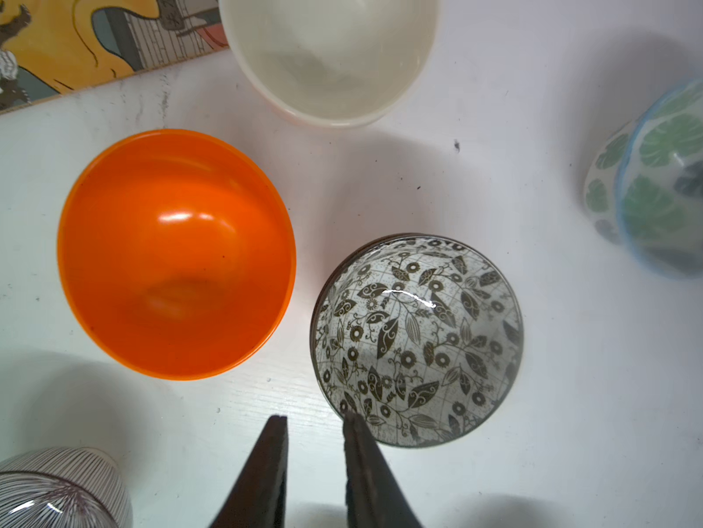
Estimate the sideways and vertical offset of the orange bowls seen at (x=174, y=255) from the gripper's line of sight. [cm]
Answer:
left by 9.0 and up by 0.5
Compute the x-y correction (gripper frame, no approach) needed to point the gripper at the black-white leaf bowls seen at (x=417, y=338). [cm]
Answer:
right by 7.1 and down by 5.4
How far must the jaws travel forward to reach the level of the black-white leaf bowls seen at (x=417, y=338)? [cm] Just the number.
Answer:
10.3
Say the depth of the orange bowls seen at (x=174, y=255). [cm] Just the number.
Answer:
18.8
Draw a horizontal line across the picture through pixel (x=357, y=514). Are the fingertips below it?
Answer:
no
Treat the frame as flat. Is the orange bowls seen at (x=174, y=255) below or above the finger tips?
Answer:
above
